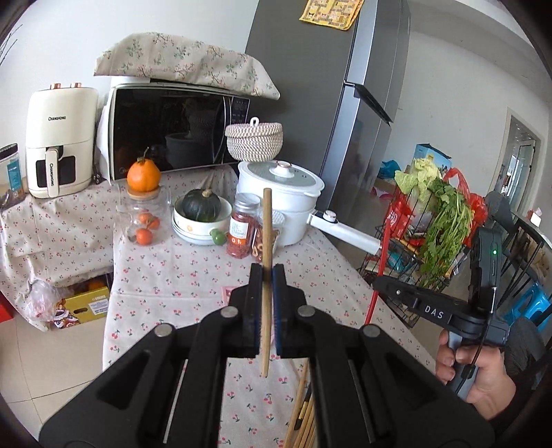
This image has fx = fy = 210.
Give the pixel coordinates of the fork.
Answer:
This image doesn't seem to have a fork in it.
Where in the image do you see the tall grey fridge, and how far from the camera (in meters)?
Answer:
345,86, 0.592 m
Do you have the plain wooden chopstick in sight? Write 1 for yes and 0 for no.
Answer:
1
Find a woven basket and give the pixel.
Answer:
254,141
